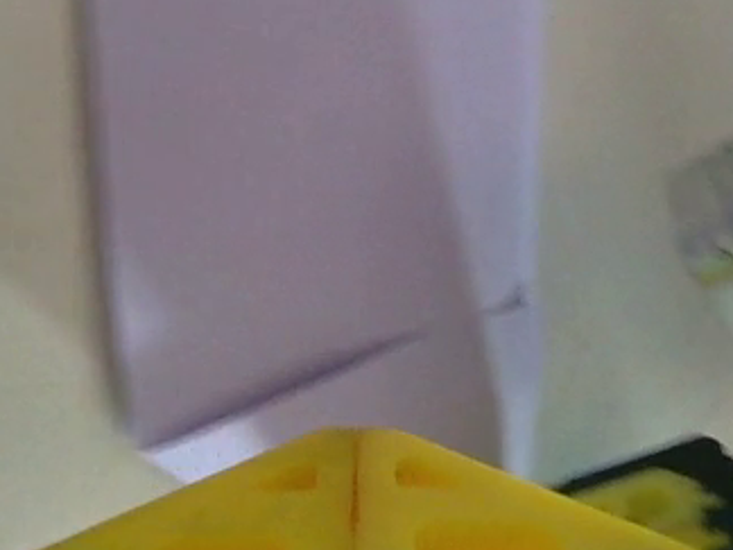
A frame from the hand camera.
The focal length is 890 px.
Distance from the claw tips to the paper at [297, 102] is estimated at 7.3 centimetres.
